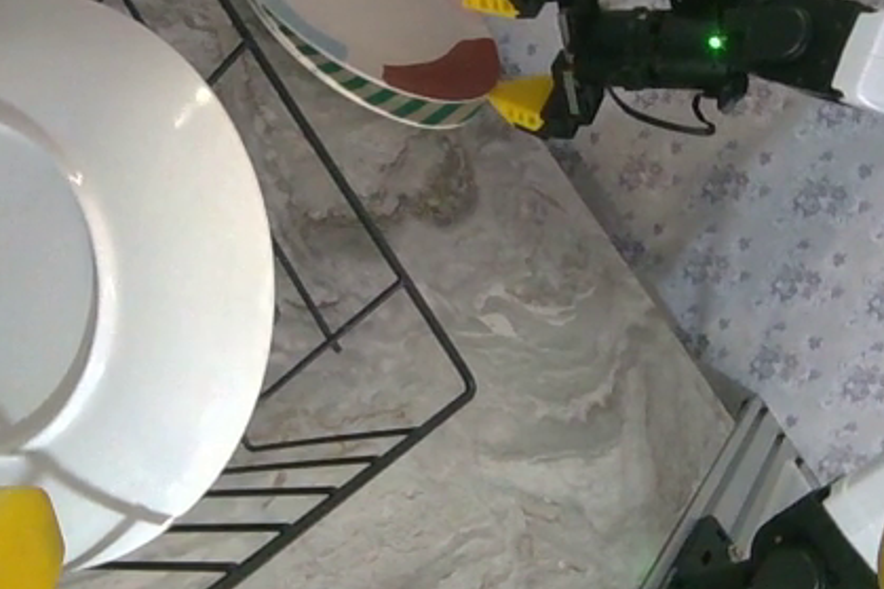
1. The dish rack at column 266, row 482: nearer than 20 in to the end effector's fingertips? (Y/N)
Y.
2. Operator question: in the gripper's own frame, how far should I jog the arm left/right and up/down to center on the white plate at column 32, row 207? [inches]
5.3 left, then 1.3 down
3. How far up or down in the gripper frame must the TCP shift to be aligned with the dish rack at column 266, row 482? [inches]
8.8 down
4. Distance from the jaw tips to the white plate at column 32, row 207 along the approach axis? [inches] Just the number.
6.3
